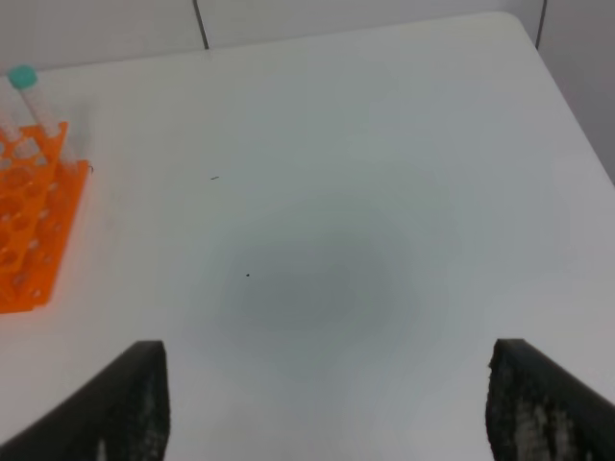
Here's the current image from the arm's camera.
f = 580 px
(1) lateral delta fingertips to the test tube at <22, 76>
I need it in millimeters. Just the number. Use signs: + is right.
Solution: -230
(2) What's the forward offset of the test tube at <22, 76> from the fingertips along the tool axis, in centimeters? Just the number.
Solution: 38.2
